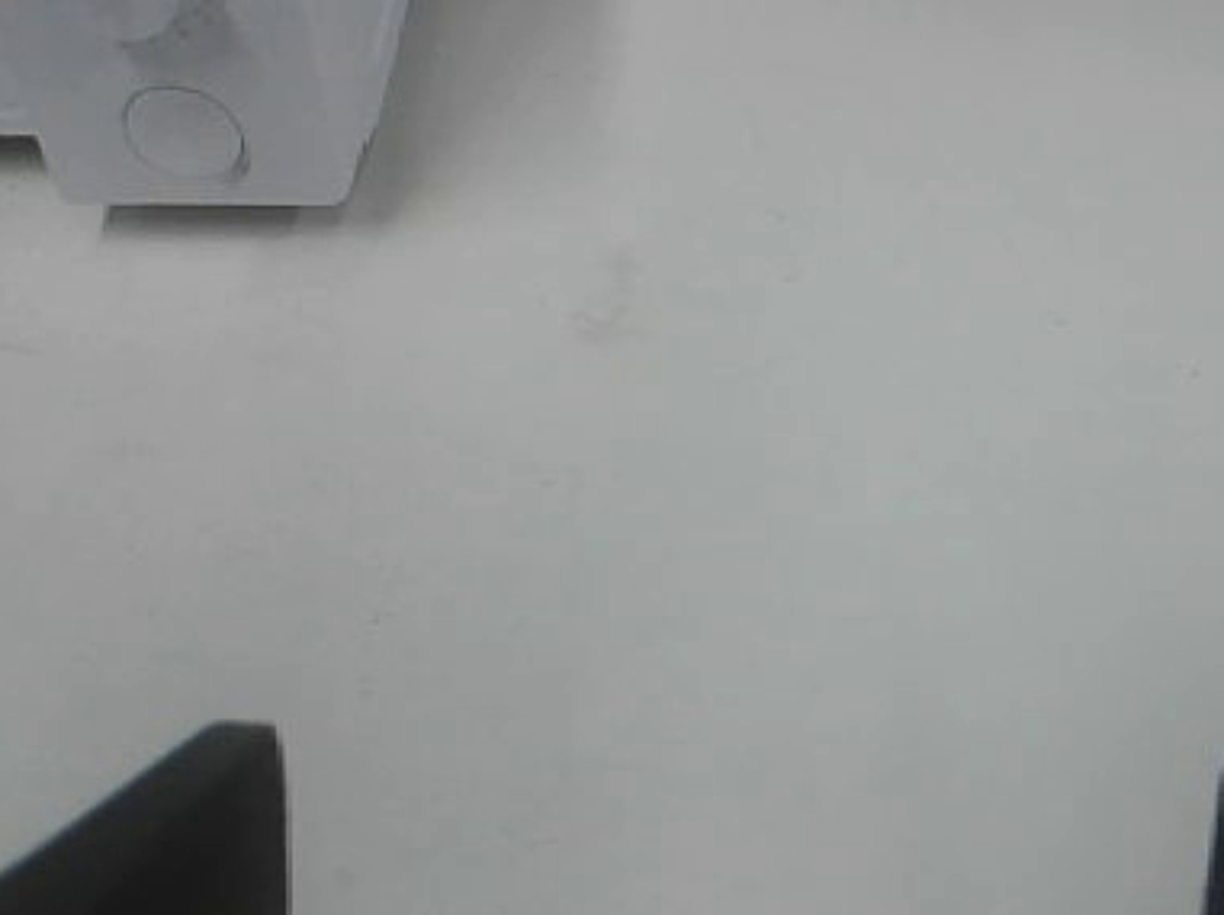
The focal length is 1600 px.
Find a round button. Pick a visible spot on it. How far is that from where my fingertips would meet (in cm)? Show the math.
Where the fingertips would meet: at (767, 845), depth: about 12.0 cm
Round button: at (181, 133), depth: about 49.7 cm
Forward = object depth - fingertip depth = 49.7 - 12.0 = 37.7 cm
Right of the fingertips: about -18.0 cm
Down from the fingertips: about -12.2 cm
Distance = sqrt(forward^2 + right^2 + down^2) = sqrt(37.7^2 + (-18.0)^2 + (-12.2)^2) = 43.5 cm
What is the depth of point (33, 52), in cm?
47.7
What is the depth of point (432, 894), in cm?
37.9
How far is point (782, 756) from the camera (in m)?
0.403
